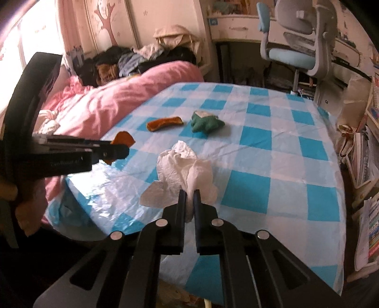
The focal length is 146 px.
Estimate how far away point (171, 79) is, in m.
0.513
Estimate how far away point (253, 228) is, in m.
0.130
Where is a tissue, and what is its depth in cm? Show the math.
Pixel: (185, 166)
Endpoints: (156, 170), (217, 196)
Span in the image = sqrt((217 - 156)**2 + (196 - 170)**2) = 66 px
Physical span ~ 6.9 cm
Distance from the camera = focal length * physical span / span in the image = 146 * 6.9 / 66 = 15.3 cm
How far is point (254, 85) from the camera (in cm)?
109.4
